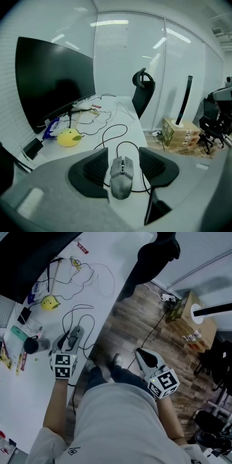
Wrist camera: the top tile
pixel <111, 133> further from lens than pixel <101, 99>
No.
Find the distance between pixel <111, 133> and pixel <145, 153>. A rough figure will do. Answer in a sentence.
I'd say 10 in.
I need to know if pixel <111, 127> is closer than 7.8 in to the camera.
No.
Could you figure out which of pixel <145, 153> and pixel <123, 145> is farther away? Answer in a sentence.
Pixel <123, 145> is further away.
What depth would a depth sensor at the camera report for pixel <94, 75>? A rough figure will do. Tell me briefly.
41 in or so.
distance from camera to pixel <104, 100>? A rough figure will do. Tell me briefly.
Looks like 35 in.
